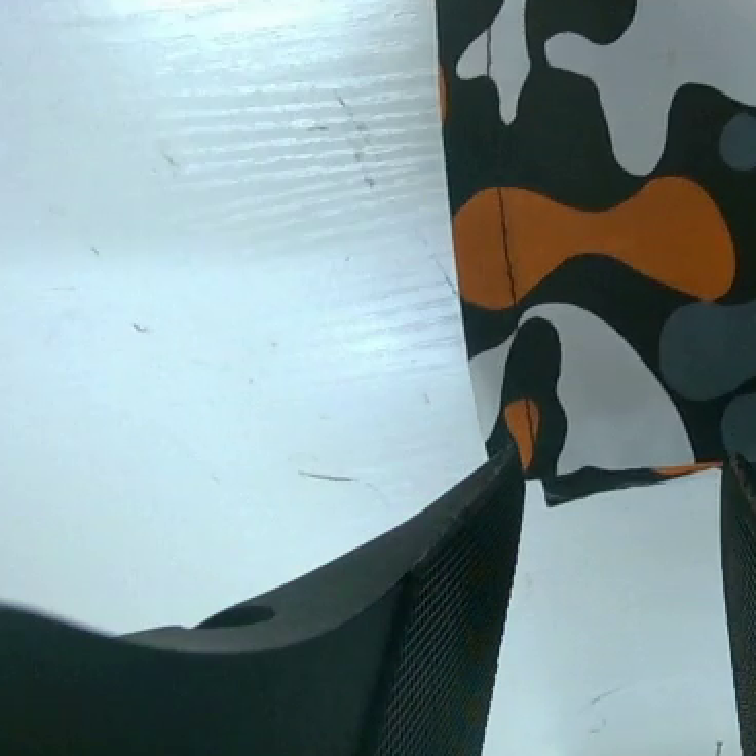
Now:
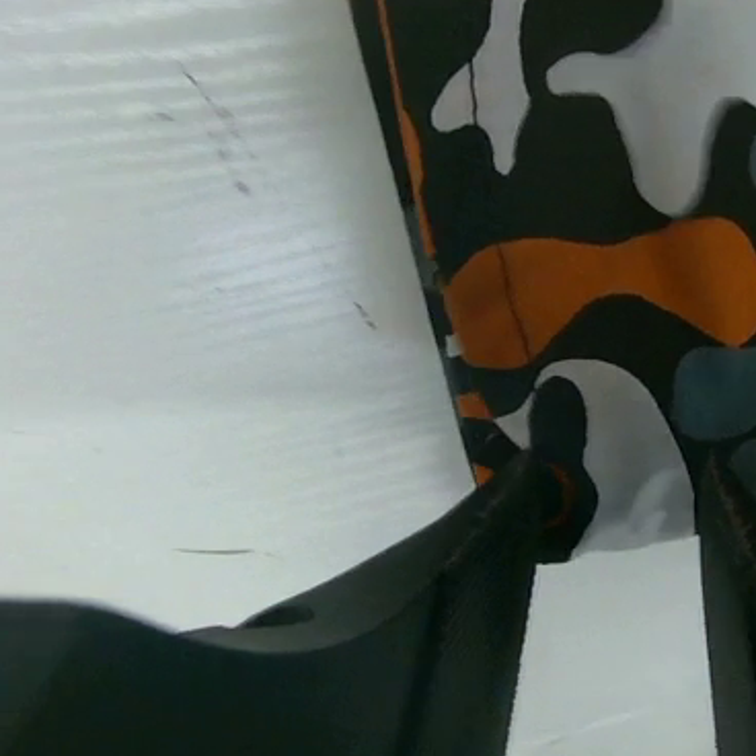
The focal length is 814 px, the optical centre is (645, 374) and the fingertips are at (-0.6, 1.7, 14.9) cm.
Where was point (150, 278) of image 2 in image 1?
[298, 244]
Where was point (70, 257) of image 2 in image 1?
[247, 228]
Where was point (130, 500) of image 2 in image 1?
[269, 426]
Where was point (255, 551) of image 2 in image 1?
[357, 480]
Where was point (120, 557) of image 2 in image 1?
[258, 476]
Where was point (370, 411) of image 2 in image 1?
[447, 360]
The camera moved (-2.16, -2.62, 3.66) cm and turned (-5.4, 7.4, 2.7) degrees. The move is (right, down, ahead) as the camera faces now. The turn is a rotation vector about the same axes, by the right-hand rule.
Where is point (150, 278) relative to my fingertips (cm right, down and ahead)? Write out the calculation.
Match in image 1: (298, 244)
Lens distortion: small
With the camera's turn undone = (298, 244) rotated by (5.4, -7.4, -2.7) degrees = (149, 173)
Disparity in y = 173 - 278 = -105 px
Pixels from centre = 173 - 374 = -201 px
Depth = (focal length × move down - pixels from centre × move ahead) / disparity = (814 × (-2.62) - (-201) × 3.66) / (-105) = (-2132.68 - (-735.66)) / (-105) = -1397.02 / (-105) = 13.3 cm
Right of the camera = (x - centre x) × depth / focal length = (150 - 645) × 13.3 / 814 = -8.1 cm
Down from the camera = (y - centre y) × depth / focal length = (278 - 374) × 13.3 / 814 = -1.6 cm
Offset = (right, down, depth) - fingertips = (-8.1, -1.6, 13.3) - (-0.6, 1.7, 14.9) = (-7.5, -3.3, -1.6) cm
Between the fingers? no
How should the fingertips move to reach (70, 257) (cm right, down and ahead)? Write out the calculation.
Match in image 1: (247, 228)
Lens distortion: small
With the camera's turn undone = (247, 228) rotated by (5.4, -7.4, -2.7) degrees = (87, 156)
Disparity in y = 156 - 257 = -101 px
Pixels from centre = 156 - 374 = -218 px
Depth = (focal length × move down - pixels from centre × move ahead) / disparity = (814 × (-2.62) - (-218) × 3.66) / (-101) = (-2132.68 - (-797.88)) / (-101) = -1334.8 / (-101) = 13.2 cm
Right of the camera = (x - centre x) × depth / focal length = (70 - 645) × 13.2 / 814 = -9.3 cm
Down from the camera = (y - centre y) × depth / focal length = (257 - 374) × 13.2 / 814 = -1.9 cm
Offset = (right, down, depth) - fingertips = (-9.3, -1.9, 13.2) - (-0.6, 1.7, 14.9) = (-8.7, -3.6, -1.7) cm
Between the fingers? no
